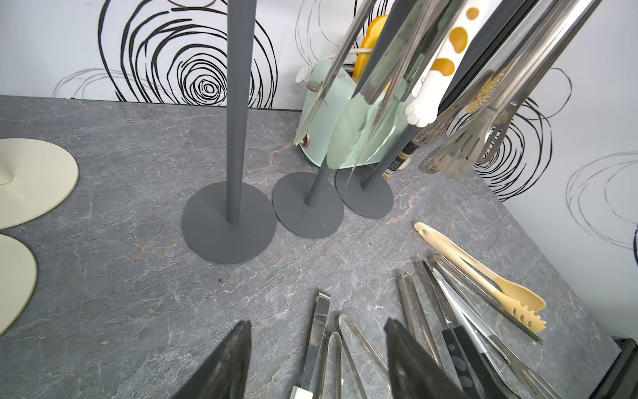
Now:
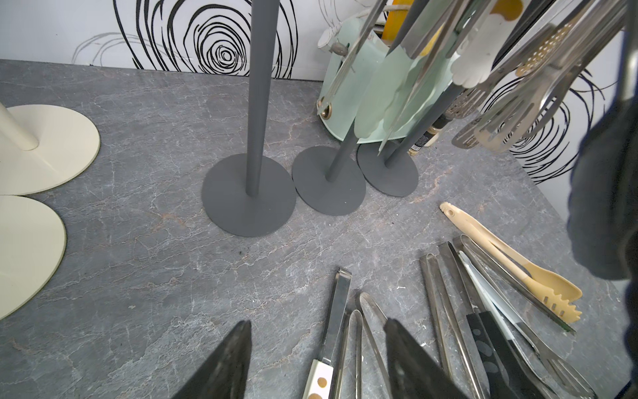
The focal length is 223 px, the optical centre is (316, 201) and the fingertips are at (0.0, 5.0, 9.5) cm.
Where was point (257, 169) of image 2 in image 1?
[236, 196]
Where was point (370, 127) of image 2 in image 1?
[339, 159]
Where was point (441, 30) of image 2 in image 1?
[392, 81]
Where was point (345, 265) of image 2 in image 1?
[325, 288]
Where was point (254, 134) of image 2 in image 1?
[232, 163]
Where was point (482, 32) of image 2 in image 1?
[426, 84]
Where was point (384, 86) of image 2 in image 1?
[348, 126]
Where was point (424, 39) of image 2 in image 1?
[378, 89]
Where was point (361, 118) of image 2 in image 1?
[332, 151]
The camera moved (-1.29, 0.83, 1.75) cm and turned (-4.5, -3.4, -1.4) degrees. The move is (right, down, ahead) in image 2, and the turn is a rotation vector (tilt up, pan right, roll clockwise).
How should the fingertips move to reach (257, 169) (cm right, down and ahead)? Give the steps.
Match in image 1: (236, 196)
Lens distortion: small, but non-square pixels can throw off triangulation
Depth ≈ 29.4 cm
Right of the camera ≈ -7.8 cm
Down from the camera ≈ -4.0 cm
From the fingertips = (right, down, depth) - fingertips = (-7.8, -4.0, 29.4) - (0.0, 5.0, 9.5) = (-7.8, -9.0, 19.9) cm
Is that point where the fingertips would close? no
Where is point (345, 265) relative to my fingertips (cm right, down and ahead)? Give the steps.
Match in image 1: (325, 288)
Lens distortion: small
Without the rotation = (325, 288) rotated by (4.5, 3.4, 1.4) degrees = (336, 269)
Disparity in x = 336 - 345 = -9 px, too small to triangulate
Depth ≈ 33.9 cm
Right of the camera ≈ 4.4 cm
Down from the camera ≈ 9.1 cm
From the fingertips = (right, down, depth) - fingertips = (4.4, 9.1, 33.9) - (0.0, 5.0, 9.5) = (4.4, 4.1, 24.4) cm
Is that point where the fingertips would close? no
